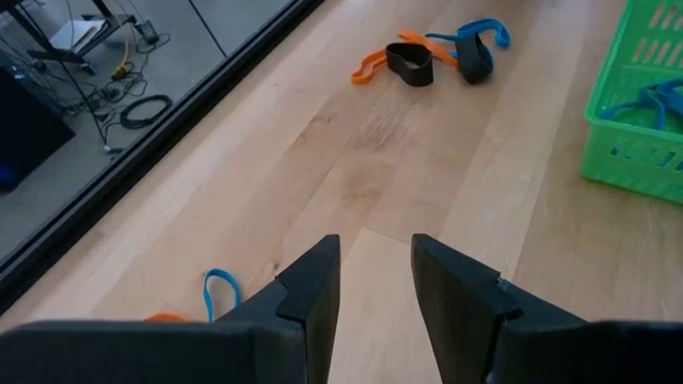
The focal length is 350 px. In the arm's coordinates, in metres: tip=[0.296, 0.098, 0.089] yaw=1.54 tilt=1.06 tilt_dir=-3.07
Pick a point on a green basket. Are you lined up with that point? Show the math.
Green basket: at (632, 154)
Where the gripper would land if it went straight down: (395, 348)
Gap right in the picture: about 0.135 m
Gap up in the picture: about 0.078 m
Picture right, in the arm's axes = (cos(yaw), sin(yaw)) = (cos(1.54), sin(1.54)) = (0.031, 1.000)
Picture up, in the arm's axes = (-sin(yaw), cos(yaw)) = (-1.000, 0.031)
Move = gap right * picture right + gap up * picture up = 0.135 * (0.031, 1.000) + 0.078 * (-1.000, 0.031) = (-0.074, 0.137) m
Goal = tip + move = (0.296, 0.098) + (-0.074, 0.137) = (0.222, 0.235) m
Distance to move = sqrt((-0.074)^2 + 0.137^2) = 0.156 m
Lined up (within 0.02 m)? 0.156 >= 0.02, so no
